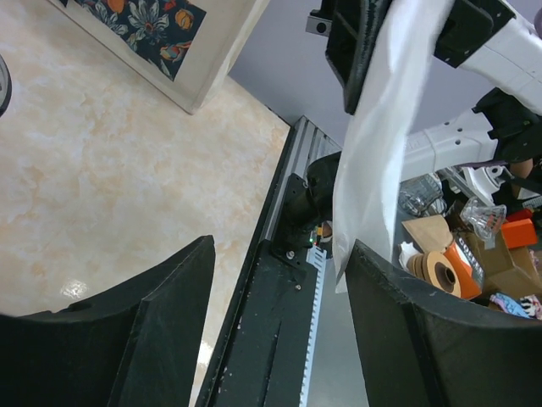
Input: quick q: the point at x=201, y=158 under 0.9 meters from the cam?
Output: yes
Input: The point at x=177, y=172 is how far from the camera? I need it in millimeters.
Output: 492 millimeters
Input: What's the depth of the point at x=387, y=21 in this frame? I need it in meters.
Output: 0.140 meters
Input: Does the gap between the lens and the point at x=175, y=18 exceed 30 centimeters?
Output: yes
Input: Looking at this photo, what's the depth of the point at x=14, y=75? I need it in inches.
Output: 16.0 inches
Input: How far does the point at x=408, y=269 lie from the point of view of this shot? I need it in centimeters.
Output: 72.8 centimeters
